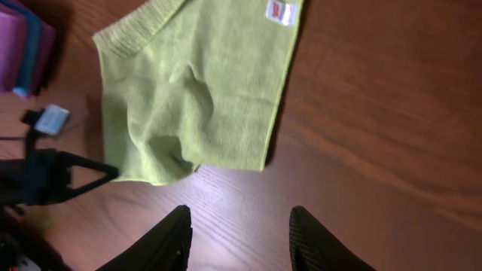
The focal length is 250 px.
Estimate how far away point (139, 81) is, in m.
0.360
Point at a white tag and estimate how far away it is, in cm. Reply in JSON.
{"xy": [53, 119], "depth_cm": 32.5}
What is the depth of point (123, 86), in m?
0.370
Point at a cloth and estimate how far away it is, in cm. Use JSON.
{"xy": [194, 53], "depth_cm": 32.4}
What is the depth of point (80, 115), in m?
0.404
